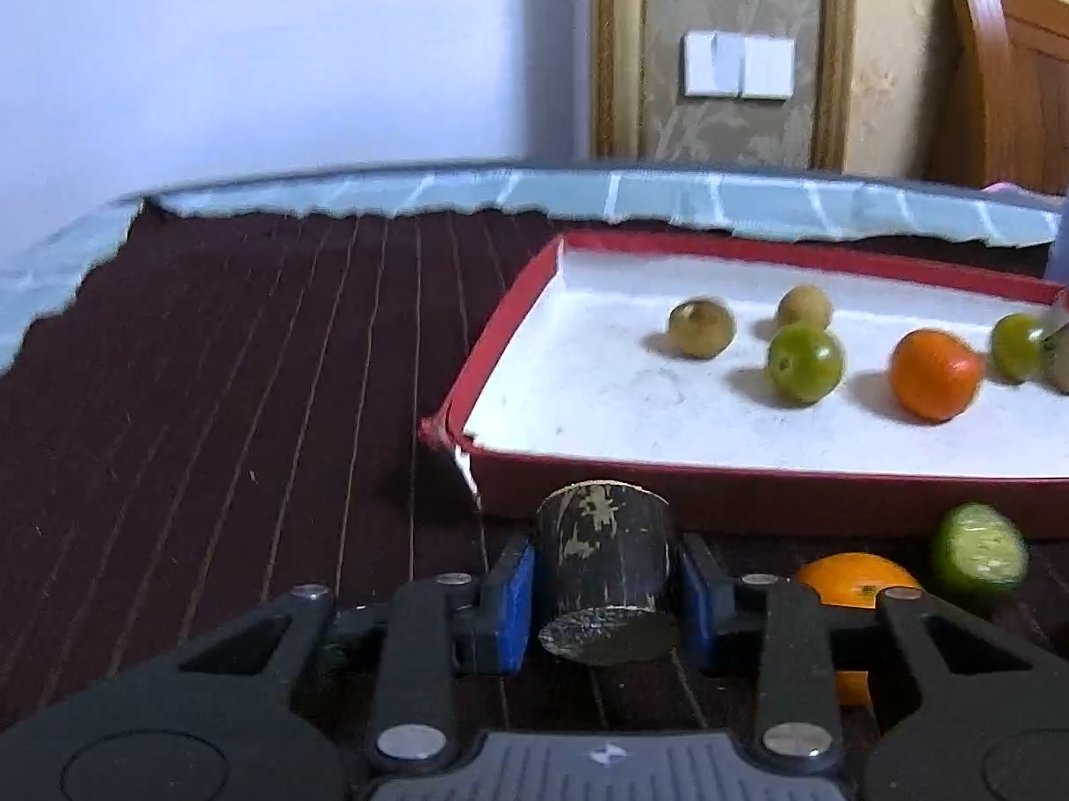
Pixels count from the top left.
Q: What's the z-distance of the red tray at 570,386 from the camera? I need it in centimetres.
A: 28.3
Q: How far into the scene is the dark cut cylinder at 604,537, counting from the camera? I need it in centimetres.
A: 13.5
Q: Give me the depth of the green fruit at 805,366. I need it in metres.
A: 0.262
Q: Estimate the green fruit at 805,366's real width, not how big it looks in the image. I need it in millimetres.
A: 33
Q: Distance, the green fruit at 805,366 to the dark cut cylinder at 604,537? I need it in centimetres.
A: 15.7
